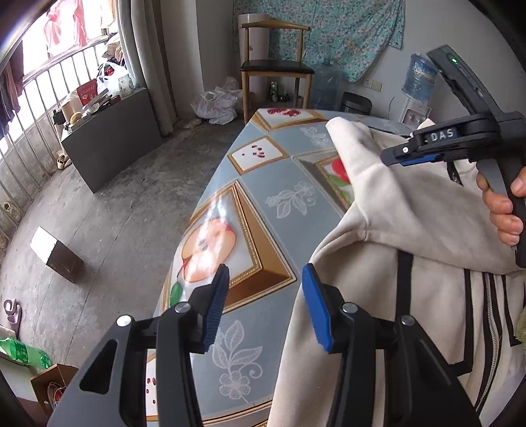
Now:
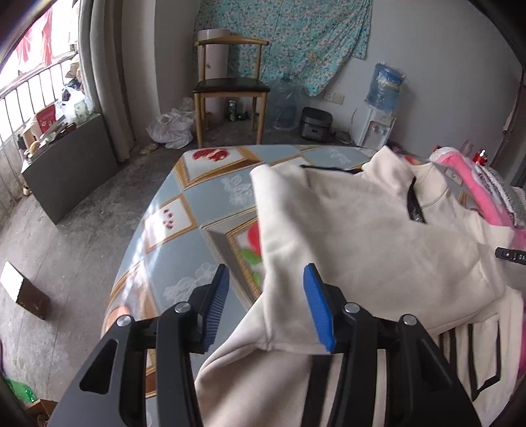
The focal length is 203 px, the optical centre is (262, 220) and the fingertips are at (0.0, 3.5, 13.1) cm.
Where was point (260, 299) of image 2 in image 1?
[354, 203]
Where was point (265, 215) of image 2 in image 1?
[348, 148]
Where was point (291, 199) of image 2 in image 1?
[365, 141]
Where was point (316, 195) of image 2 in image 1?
[379, 146]
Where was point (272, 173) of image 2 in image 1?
[346, 123]
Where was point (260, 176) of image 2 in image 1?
[336, 124]
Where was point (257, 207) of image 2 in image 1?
[337, 148]
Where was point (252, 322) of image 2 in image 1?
[352, 215]
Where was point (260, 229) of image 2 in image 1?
[343, 161]
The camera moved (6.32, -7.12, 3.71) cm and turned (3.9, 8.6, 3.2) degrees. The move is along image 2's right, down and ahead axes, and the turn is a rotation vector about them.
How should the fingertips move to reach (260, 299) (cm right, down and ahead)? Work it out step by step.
Same point in image 1: (354, 203)
Lens distortion: small
Without the rotation = (354, 203) rotated by (-3.9, -8.6, -3.2) degrees = (318, 213)
Parallax in y = 213 - 299 = -86 px
Pixels from centre = 213 - 220 = -7 px
Depth = (focal length * move down - pixels from centre * move ahead) / parallax = (203 * (-7.12) - (-7) * 3.71) / (-86) = (-1445.36 - (-25.97)) / (-86) = -1419.39 / (-86) = 16.5 cm
Right of the camera ≈ -0.2 cm
Down from the camera ≈ 6.7 cm
From the fingertips = (right, down, depth) - fingertips = (-0.2, 6.7, 16.5) - (0.0, 3.5, 13.1) = (-0.2, 3.2, 3.4) cm
Between the fingers? no
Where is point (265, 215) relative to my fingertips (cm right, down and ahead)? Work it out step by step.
Same point in image 1: (348, 148)
Lens distortion: too large to triangulate
Estimated depth ≈ 20.8 cm
Right of the camera = (x - centre x) * depth / focal length = (265 - 262) * 20.8 / 203 = 0.3 cm
Down from the camera = (y - centre y) * depth / focal length = (215 - 220) * 20.8 / 203 = -0.5 cm
From the fingertips = (right, down, depth) - fingertips = (0.3, -0.5, 20.8) - (0.0, 3.5, 13.1) = (0.3, -4.0, 7.7) cm
Between the fingers? no
